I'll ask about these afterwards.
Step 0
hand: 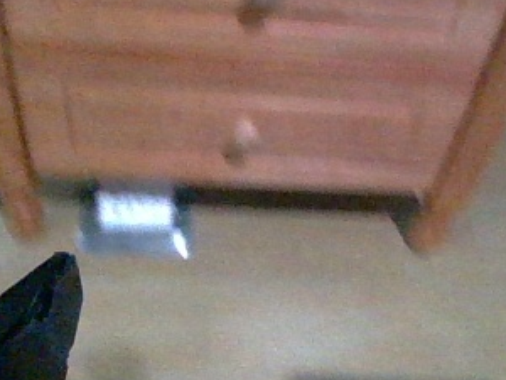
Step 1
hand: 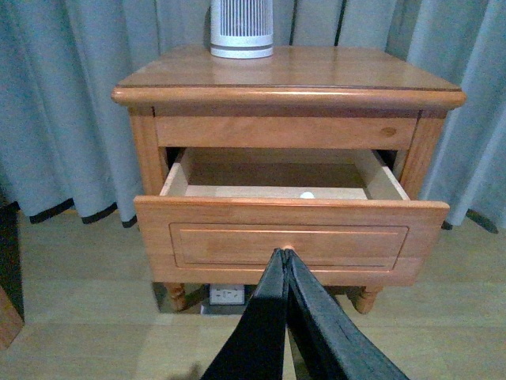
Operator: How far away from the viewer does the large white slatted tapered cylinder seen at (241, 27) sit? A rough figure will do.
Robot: 23 inches
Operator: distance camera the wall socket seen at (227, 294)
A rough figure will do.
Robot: 27 inches
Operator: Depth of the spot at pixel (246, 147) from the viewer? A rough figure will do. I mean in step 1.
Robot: 18 inches
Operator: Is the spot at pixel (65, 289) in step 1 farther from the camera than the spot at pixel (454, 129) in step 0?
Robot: yes
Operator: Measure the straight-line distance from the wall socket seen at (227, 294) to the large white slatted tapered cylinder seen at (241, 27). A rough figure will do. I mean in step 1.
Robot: 21 inches
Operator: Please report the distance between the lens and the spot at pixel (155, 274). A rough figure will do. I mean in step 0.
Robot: 27 inches
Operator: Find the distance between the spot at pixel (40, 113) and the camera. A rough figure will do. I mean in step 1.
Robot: 31 inches
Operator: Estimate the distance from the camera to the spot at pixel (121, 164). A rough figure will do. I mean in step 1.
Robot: 31 inches
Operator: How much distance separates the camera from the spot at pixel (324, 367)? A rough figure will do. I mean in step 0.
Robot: 25 inches
